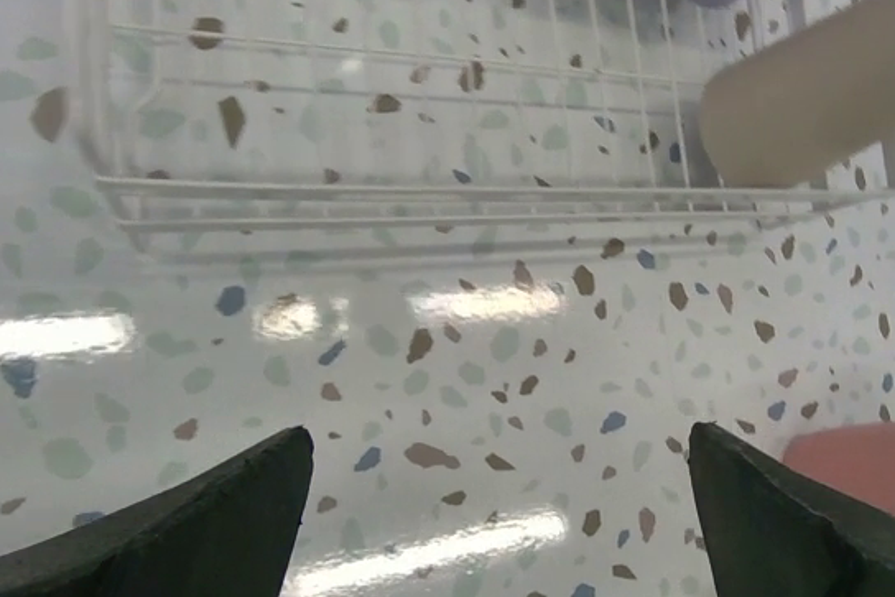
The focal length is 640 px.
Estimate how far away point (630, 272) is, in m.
0.412
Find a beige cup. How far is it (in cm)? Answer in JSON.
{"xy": [848, 78], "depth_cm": 31.1}
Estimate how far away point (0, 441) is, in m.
0.267
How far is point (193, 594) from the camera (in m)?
0.094
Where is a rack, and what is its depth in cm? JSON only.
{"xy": [413, 217], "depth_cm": 34.9}
